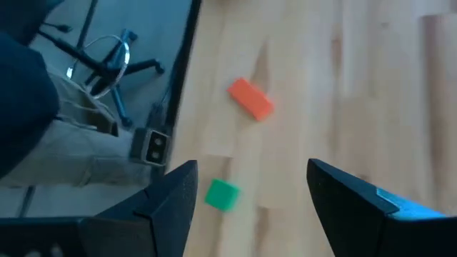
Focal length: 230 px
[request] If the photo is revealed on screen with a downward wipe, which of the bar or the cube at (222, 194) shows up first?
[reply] the bar
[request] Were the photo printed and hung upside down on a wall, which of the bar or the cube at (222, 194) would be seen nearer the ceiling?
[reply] the cube
